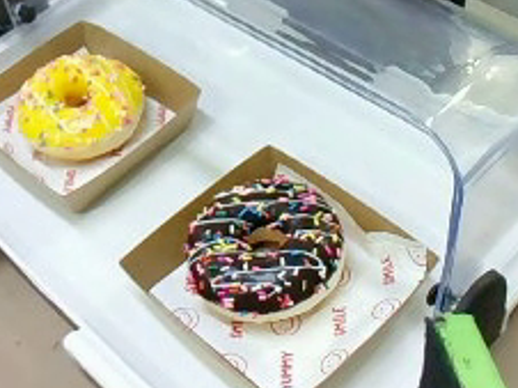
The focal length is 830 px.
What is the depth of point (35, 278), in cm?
49.5
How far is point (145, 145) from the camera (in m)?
0.57
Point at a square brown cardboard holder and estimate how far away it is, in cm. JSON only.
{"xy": [163, 81], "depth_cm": 60.6}
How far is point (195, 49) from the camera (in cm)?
66.8
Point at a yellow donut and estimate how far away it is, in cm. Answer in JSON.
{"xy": [81, 104], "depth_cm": 61.0}
